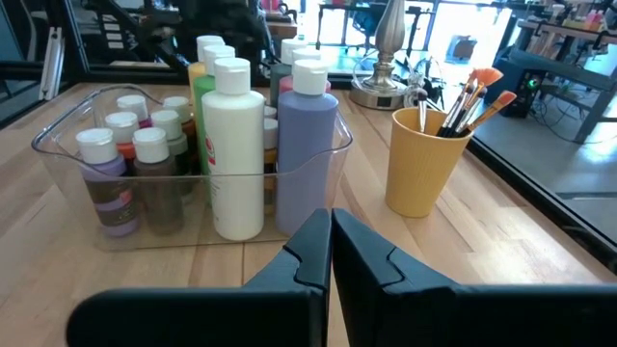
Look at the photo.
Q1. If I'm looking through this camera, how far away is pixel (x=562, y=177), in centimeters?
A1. 219.8 cm

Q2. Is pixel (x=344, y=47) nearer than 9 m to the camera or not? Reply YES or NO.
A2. YES

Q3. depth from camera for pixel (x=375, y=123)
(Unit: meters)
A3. 0.584 m

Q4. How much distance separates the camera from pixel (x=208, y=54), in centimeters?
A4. 26.2 cm

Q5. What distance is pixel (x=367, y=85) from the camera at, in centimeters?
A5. 66.1 cm

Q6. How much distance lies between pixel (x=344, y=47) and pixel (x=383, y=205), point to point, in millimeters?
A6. 4572 mm

